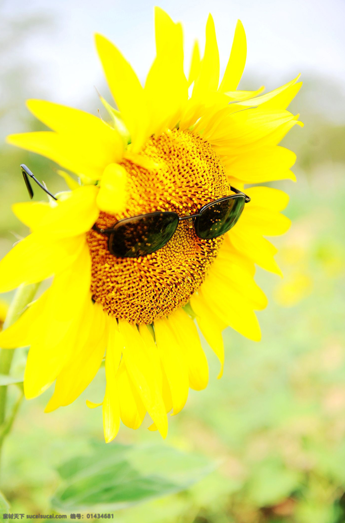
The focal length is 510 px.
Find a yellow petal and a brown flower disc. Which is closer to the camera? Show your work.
Yellow petal: at (59, 325), depth ≈ 36.4 cm
Brown flower disc: at (184, 253), depth ≈ 46.5 cm
Depths: 36.4 < 46.5
Closer: yellow petal
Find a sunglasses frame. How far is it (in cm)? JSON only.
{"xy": [120, 221], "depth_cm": 38.5}
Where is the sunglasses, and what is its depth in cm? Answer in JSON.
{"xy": [163, 224], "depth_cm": 40.5}
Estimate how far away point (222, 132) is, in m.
0.454
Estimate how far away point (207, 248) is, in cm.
47.9
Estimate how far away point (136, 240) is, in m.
0.399
